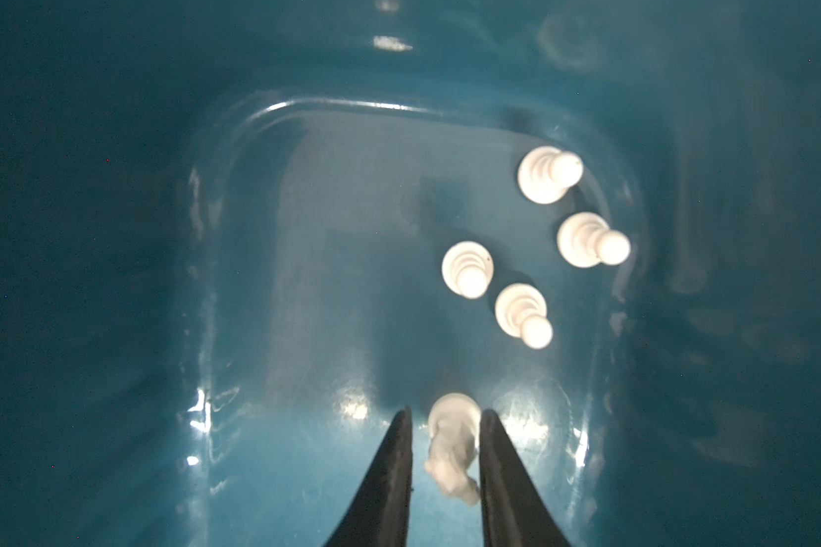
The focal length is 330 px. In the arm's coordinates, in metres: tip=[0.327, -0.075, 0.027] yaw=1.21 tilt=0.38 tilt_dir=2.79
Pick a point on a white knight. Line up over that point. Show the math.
White knight: pixel (451, 446)
Going straight down, the gripper lands at: (444, 434)
Error right in the image ~ 0.003 m
Error up in the image ~ -0.001 m
Image right, in the arm's axes = (cos(yaw), sin(yaw)) = (cos(1.21), sin(1.21)) = (0.353, 0.936)
Image up, in the arm's axes = (-sin(yaw), cos(yaw)) = (-0.936, 0.353)
Move = error right * image right + error up * image up = 0.003 * (0.353, 0.936) + (-0.001) * (-0.936, 0.353) = (0.002, 0.002) m
Target = tip + move = (0.327, -0.075) + (0.002, 0.002) = (0.329, -0.073) m
Distance to move = sqrt(0.002**2 + 0.002**2) = 0.003 m
Lined up before the move (within 0.02 m)? 0.003 < 0.02, so yes
